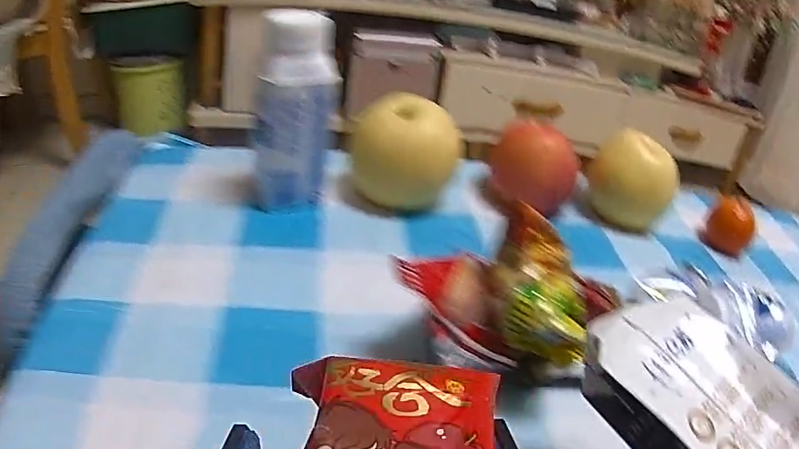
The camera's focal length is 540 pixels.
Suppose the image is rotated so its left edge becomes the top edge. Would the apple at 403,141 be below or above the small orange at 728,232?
above

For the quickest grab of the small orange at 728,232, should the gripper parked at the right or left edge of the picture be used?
right

